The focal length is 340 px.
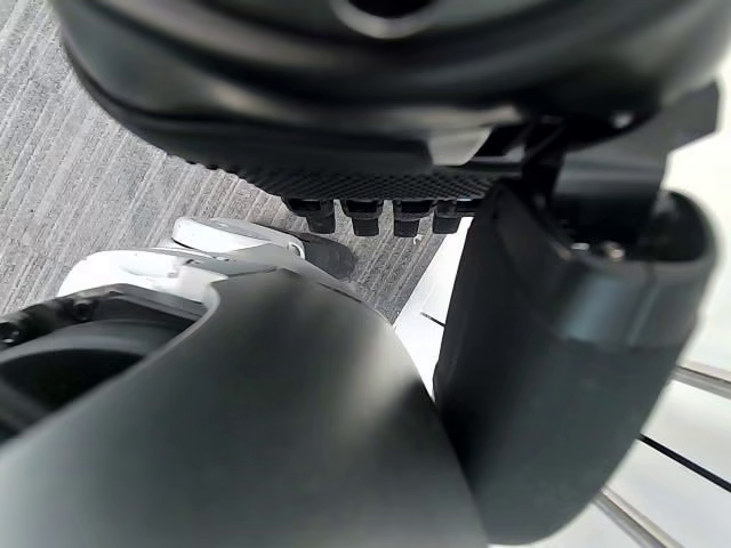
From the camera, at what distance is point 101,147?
51.3 centimetres

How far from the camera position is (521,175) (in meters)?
0.064

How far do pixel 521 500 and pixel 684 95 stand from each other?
69 millimetres

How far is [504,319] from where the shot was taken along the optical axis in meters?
0.054

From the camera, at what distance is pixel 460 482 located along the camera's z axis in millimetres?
65

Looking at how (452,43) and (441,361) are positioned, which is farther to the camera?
(441,361)

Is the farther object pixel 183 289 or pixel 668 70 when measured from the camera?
pixel 183 289

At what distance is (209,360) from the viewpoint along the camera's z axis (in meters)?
0.063

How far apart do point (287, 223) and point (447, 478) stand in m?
0.573

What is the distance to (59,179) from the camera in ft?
1.672

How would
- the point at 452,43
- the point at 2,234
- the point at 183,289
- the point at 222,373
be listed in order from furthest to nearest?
the point at 2,234
the point at 183,289
the point at 222,373
the point at 452,43

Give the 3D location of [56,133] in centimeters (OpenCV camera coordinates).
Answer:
(-48.4, -23.8, 49.9)

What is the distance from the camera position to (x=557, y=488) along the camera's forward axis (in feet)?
0.199

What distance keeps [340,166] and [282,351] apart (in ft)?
0.129

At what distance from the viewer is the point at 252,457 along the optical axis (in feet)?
0.167

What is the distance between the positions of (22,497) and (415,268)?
609 millimetres

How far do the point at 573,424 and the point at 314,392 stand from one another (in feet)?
0.144

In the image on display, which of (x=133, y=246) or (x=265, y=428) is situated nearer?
(x=265, y=428)

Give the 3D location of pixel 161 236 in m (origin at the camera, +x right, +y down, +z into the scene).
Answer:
(-0.353, -0.089, 0.547)

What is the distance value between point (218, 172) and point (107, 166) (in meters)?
0.159

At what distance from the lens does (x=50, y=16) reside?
47.2cm

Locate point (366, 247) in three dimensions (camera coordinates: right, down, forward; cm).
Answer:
(-2.7, -8.0, 60.8)

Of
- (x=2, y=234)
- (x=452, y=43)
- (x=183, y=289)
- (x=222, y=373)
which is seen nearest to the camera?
(x=452, y=43)
